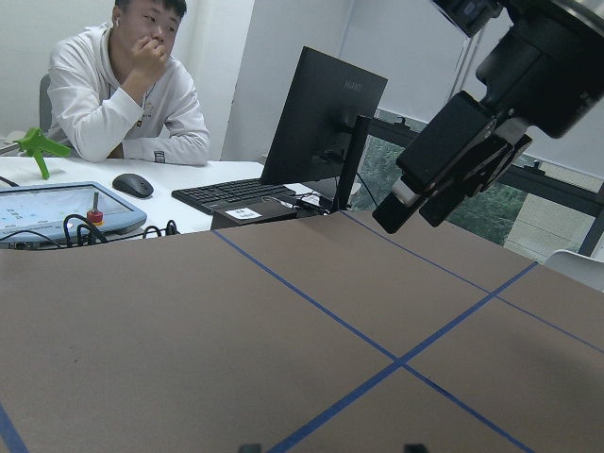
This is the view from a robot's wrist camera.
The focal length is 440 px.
Would the spot at pixel 162,93 be more than 700 millimetres from the camera in this shot? Answer yes or no. yes
Would the spot at pixel 249,305 be more than 1100 millimetres from the camera in this shot? Answer yes or no. no
Would the spot at pixel 500,386 be more than 810 millimetres from the camera in this shot? Answer yes or no. no
Would the spot at pixel 334,85 be more than 570 millimetres from the camera in this shot? Answer yes or no. yes
Would the spot at pixel 99,362 be more than 230 millimetres from the camera in this shot? Answer yes or no. yes
Would the spot at pixel 331,220 be more than 800 millimetres from the camera in this shot? Answer yes or no. yes
